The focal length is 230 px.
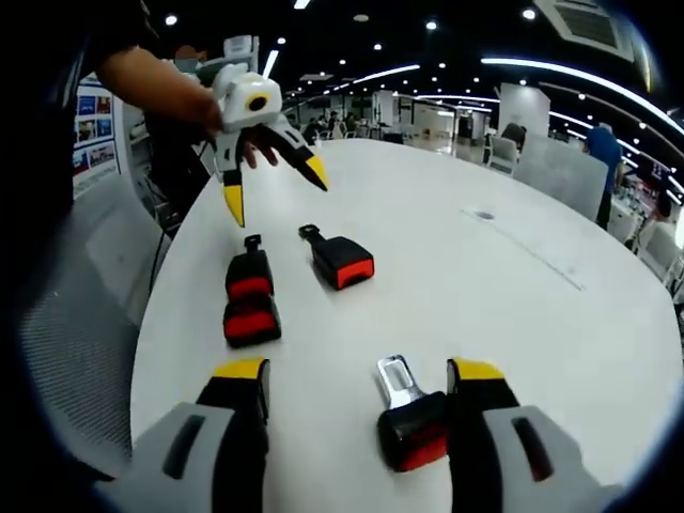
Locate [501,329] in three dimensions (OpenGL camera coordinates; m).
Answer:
(0.153, -0.068, -0.182)

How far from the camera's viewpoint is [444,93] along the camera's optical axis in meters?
4.391

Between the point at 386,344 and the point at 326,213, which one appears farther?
the point at 326,213

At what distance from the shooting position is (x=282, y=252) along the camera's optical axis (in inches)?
11.73

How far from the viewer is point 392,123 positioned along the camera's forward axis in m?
4.909

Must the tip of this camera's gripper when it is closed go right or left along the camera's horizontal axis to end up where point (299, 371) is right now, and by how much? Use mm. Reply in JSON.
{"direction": "left", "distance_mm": 44}

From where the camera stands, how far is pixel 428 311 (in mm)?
210

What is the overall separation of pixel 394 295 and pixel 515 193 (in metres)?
0.656

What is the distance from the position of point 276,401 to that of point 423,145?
5.643 m

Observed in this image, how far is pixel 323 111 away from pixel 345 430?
6313mm

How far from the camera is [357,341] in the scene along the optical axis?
0.186 metres

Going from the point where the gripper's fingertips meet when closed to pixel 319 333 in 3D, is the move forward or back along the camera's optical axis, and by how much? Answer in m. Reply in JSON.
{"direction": "forward", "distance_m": 0.067}

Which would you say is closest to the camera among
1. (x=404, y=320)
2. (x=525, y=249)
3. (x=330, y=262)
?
(x=404, y=320)

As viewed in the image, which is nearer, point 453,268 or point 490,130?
point 453,268

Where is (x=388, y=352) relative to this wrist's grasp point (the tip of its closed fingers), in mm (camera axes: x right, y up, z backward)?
(28, -14, -51)

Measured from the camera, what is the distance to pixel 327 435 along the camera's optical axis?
12.0 centimetres

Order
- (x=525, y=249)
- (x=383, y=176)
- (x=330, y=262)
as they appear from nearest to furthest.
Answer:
(x=330, y=262)
(x=525, y=249)
(x=383, y=176)

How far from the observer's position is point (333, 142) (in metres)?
1.349

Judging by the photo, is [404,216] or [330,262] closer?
[330,262]

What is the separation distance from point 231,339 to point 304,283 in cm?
10.6

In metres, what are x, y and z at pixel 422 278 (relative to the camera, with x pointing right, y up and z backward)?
(0.085, -0.019, -0.252)

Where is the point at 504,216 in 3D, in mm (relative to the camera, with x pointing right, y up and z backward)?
(345, 101, -408)

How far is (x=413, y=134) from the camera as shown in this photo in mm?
4891

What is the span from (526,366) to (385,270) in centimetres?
19.1

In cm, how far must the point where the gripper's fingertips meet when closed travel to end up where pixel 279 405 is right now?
7.2

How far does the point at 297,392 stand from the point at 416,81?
677.2 cm

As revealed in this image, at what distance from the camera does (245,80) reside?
0.557 ft
